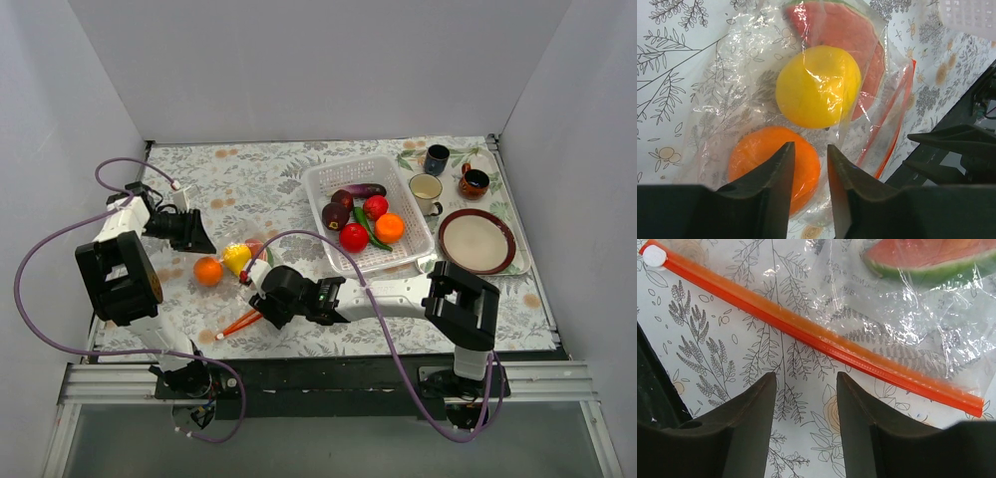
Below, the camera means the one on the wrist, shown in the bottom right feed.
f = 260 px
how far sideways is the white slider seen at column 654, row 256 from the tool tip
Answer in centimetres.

Left 11.2 centimetres.

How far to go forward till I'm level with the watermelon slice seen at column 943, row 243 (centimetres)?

9.8 centimetres.

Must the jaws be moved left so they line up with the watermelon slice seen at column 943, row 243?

No.

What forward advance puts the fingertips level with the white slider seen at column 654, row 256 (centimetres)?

8.7 centimetres.

